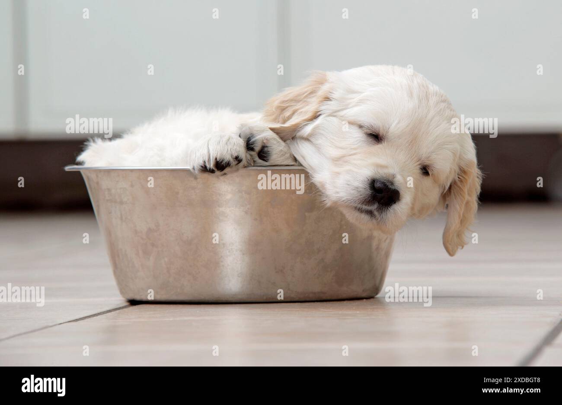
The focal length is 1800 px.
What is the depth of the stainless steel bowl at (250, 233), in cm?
128.5
